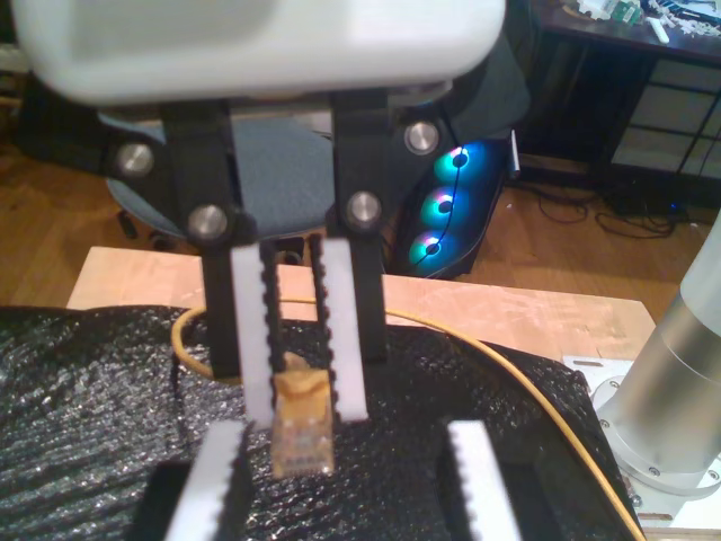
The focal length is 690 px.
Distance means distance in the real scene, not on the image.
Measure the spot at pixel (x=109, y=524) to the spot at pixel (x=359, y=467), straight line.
roughly 0.15 meters
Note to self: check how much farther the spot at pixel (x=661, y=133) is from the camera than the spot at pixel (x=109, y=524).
Roughly 2.04 meters farther from the camera.
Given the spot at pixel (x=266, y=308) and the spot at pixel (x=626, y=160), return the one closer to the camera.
The spot at pixel (x=266, y=308) is closer to the camera.
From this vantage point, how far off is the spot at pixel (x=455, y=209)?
The depth is 1.75 meters.
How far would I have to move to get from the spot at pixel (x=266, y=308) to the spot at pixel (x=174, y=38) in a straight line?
Around 0.06 meters.
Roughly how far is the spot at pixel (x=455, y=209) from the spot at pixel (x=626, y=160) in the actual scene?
Close to 1.07 meters.
